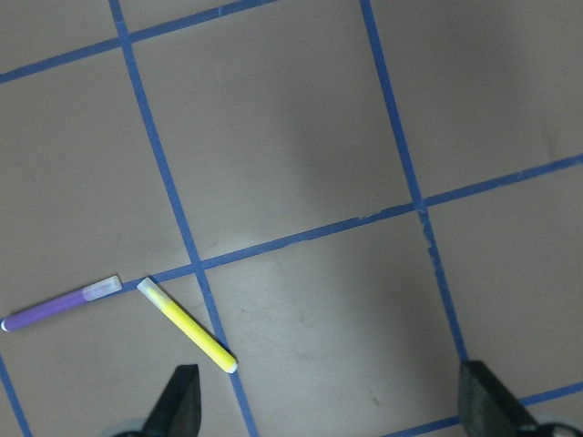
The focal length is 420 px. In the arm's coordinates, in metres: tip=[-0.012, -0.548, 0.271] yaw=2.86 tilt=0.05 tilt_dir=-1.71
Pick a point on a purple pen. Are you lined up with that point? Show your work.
Purple pen: at (16, 320)
Spot straight below the gripper: (310, 258)
Error right in the image ≈ -0.309 m
Error up in the image ≈ -0.058 m
Image right, in the arm's axes = (cos(yaw), sin(yaw)) = (cos(2.86), sin(2.86)) = (-0.961, 0.278)
Image up, in the arm's axes = (-sin(yaw), cos(yaw)) = (-0.278, -0.961)
Move = error right * image right + error up * image up = -0.309 * (-0.961, 0.278) + (-0.058) * (-0.278, -0.961) = (0.313, -0.030) m
New position = tip + move = (-0.012, -0.548) + (0.313, -0.030) = (0.301, -0.578) m
Distance to move = sqrt(0.313^2 + (-0.030)^2) = 0.314 m
Lined up (within 0.02 m)? 0.314 >= 0.02, so no
